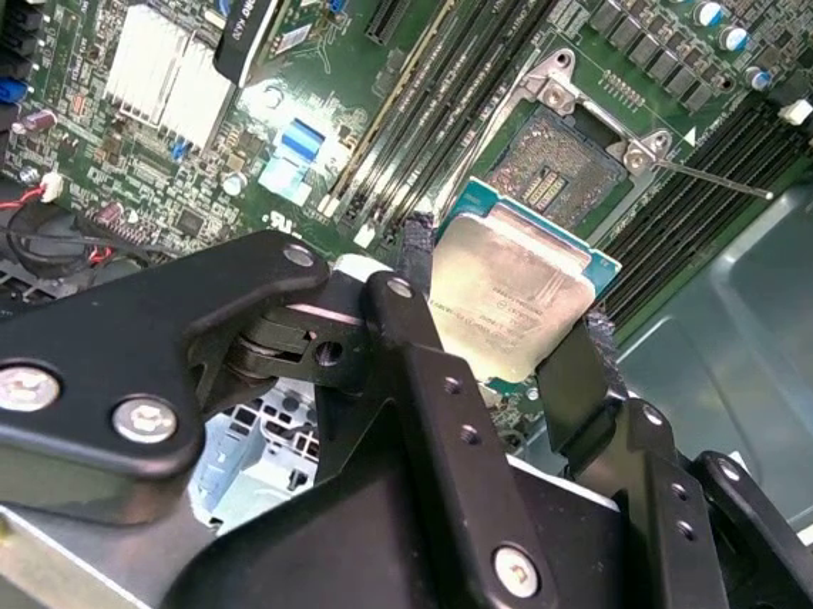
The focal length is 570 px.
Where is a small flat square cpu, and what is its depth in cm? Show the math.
Position in the image: (514, 283)
Opposite edges: (433, 249), (567, 332)
Size in pixels = √((567 − 433)² + (332 − 249)²) = 158 px
Real size ≈ 4.2 cm
Depth = focal length × real size / size in pixels = 570 × 4.2 / 158 = 15.2 cm
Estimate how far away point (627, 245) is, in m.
0.27
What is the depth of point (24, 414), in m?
0.06
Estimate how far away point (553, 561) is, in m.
0.08
